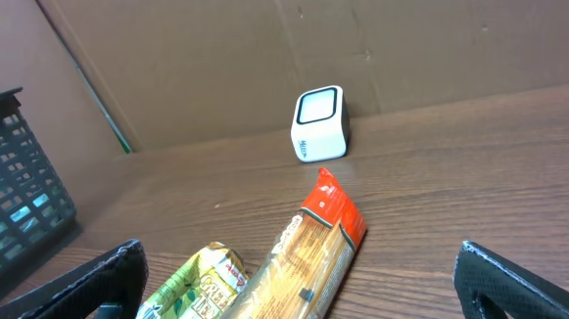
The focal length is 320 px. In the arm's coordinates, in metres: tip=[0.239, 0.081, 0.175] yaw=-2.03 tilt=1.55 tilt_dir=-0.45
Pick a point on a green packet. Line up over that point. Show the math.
Green packet: pixel (201, 289)
Going straight down, the gripper lands: below the picture
Offset right in the picture ≈ -0.156 m
Offset up in the picture ≈ 0.147 m
Picture right, in the arm's axes = (cos(yaw), sin(yaw)) = (cos(-2.03), sin(-2.03)) = (-0.443, -0.896)
Picture up, in the arm's axes = (-sin(yaw), cos(yaw)) = (0.896, -0.443)
Move = offset right · picture right + offset up · picture up = -0.156 · (-0.443, -0.896) + 0.147 · (0.896, -0.443) = (0.201, 0.075) m
Target = tip + move = (0.239, 0.081) + (0.201, 0.075) = (0.440, 0.156) m
Length of the move = √(0.201² + 0.075²) = 0.215 m
Lined up before moving (within 0.02 m)? 0.215 ≥ 0.02, so no
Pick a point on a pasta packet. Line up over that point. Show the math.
Pasta packet: pixel (293, 286)
Going straight down, the gripper lands: below the picture
Offset right in the picture ≈ -0.056 m
Offset up in the picture ≈ 0.118 m
Picture right, in the arm's axes = (cos(yaw), sin(yaw)) = (cos(-2.03), sin(-2.03)) = (-0.443, -0.896)
Picture up, in the arm's axes = (-sin(yaw), cos(yaw)) = (0.896, -0.443)
Move = offset right · picture right + offset up · picture up = -0.056 · (-0.443, -0.896) + 0.118 · (0.896, -0.443) = (0.131, -0.002) m
Target = tip + move = (0.239, 0.081) + (0.131, -0.002) = (0.370, 0.079) m
Length of the move = √(0.131² + (-0.002)²) = 0.131 m
Lined up before moving (within 0.02 m)? 0.131 ≥ 0.02, so no
